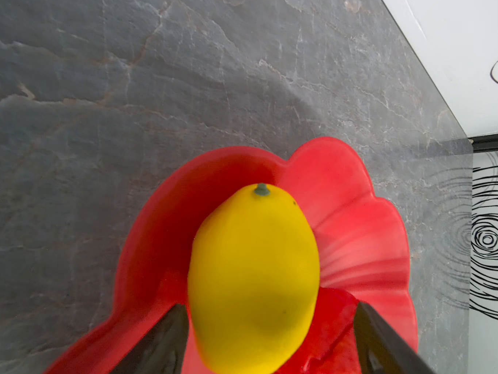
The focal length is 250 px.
Prompt: Turning the camera which way, left or right, would fail to move the red fruit bowl @ x=356, y=223 toward the centre of the frame?
Response: left

Prompt: Moving sideways at a steady speed, the red fruit bowl @ x=356, y=223 would exit the picture quickest by heading which way, right or left?
Response: right

